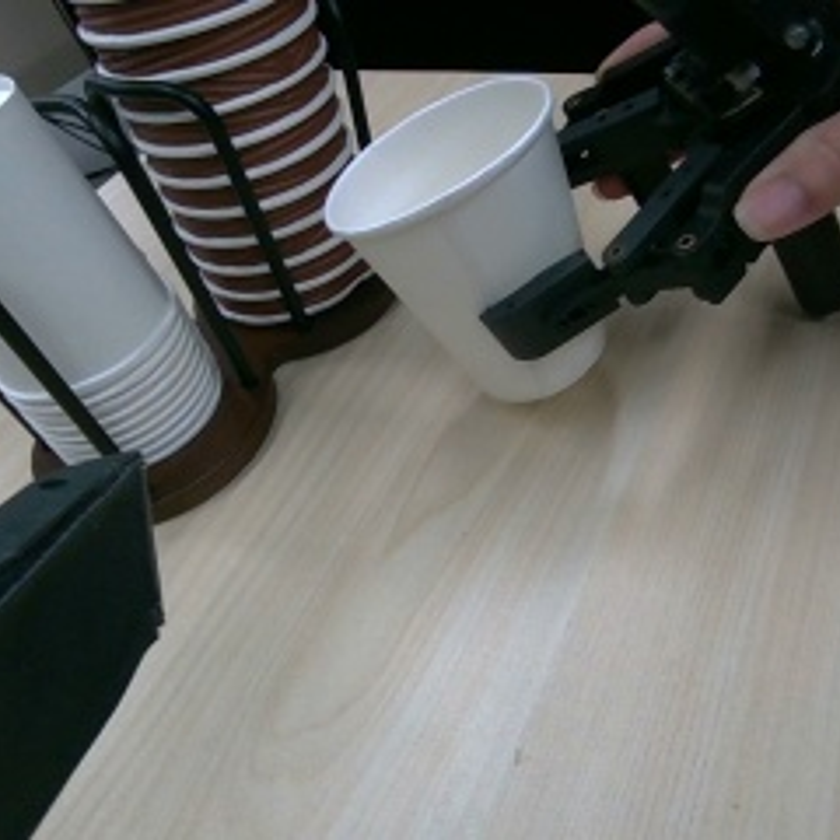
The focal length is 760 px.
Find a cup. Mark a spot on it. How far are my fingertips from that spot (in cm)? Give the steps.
Where the fingertips would meet: at (520, 471), depth ~ 11.4 cm
Cup: at (467, 211), depth ~ 22.7 cm
Forward = object depth - fingertip depth = 22.7 - 11.4 = 11.3 cm
Right of the fingertips ~ -0.6 cm
Down from the fingertips ~ -7.0 cm
Distance = sqrt(forward**2 + right**2 + down**2) = sqrt(11.3**2 + (-0.6)**2 + (-7.0)**2) = 13.3 cm
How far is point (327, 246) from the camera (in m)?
0.328
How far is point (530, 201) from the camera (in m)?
0.233
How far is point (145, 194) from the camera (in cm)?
26.0
